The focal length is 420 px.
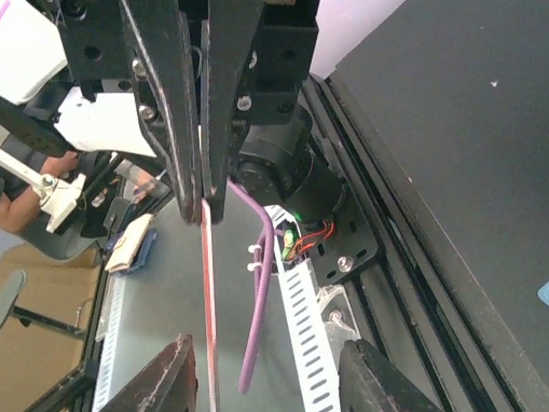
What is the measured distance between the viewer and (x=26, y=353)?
245.9 cm

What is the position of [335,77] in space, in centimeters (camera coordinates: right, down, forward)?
(8.8, -18.6, 61.9)

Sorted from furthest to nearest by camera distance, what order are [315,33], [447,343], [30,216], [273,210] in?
[30,216]
[273,210]
[447,343]
[315,33]

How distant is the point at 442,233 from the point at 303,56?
0.747 feet

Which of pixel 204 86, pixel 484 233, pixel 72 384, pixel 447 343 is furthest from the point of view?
pixel 72 384

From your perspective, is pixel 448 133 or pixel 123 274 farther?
pixel 123 274

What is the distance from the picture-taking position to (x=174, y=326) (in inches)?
22.33

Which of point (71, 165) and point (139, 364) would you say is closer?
point (139, 364)

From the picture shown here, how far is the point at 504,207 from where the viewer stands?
328mm

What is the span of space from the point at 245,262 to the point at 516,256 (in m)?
0.309

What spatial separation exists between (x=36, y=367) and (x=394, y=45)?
276.4cm

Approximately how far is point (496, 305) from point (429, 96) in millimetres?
242

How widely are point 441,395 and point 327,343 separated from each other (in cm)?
11.0

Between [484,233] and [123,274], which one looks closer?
[484,233]

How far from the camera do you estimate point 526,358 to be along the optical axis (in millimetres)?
265

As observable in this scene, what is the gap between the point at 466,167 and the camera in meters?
0.371

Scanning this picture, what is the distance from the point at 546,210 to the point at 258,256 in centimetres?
29.3

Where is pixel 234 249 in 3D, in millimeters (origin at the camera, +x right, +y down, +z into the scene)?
(-54, 58, 561)

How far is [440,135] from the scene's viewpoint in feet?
1.351

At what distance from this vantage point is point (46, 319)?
7.003 ft

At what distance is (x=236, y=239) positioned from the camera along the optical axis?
569mm

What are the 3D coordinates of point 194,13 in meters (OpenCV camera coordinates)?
(-0.028, -0.069, 0.150)

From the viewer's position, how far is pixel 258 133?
36.3 cm
